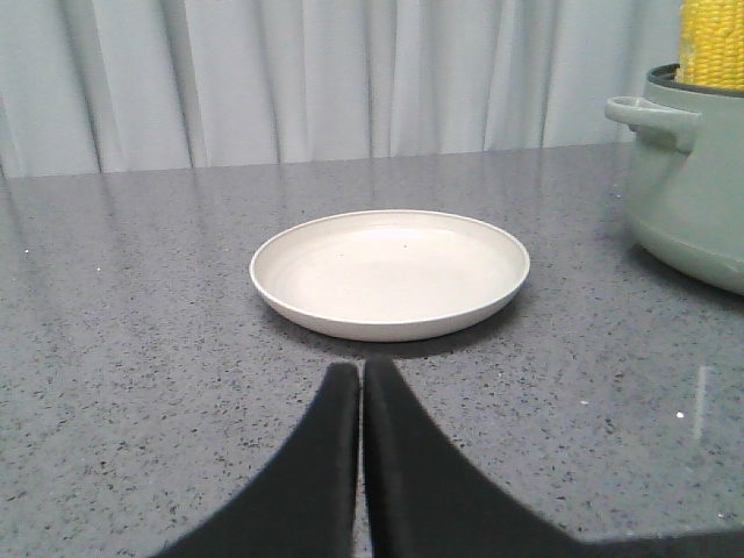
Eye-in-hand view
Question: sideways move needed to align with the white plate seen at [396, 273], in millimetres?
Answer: 35 to the right

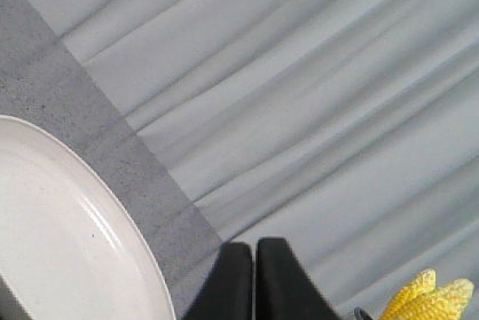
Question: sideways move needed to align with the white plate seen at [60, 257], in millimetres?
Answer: 122 to the left

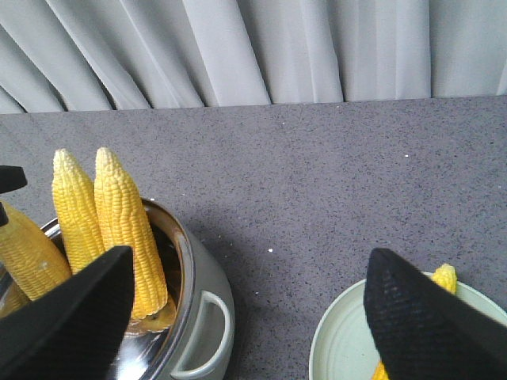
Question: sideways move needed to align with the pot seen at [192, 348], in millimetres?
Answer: 48 to the left

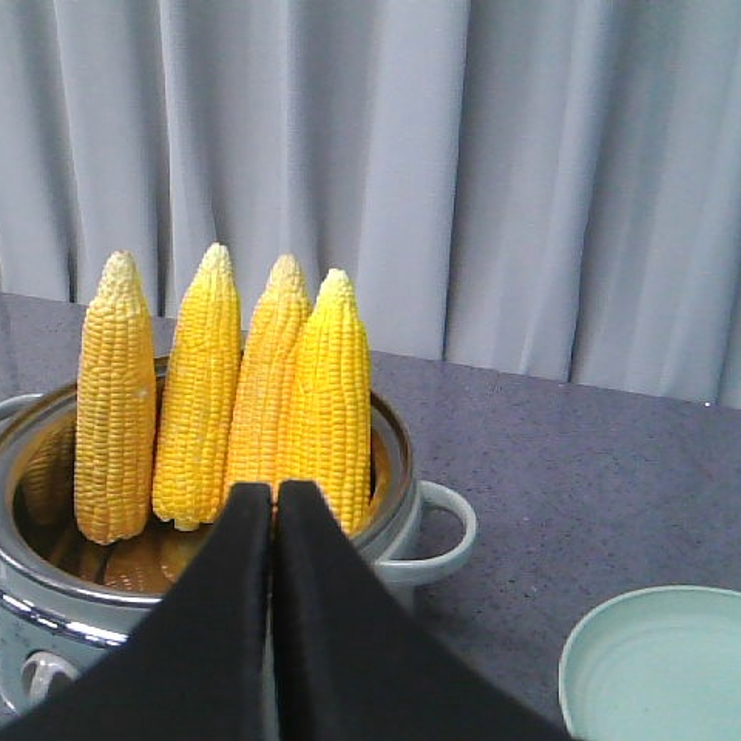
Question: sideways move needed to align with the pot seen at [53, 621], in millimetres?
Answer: 94 to the left

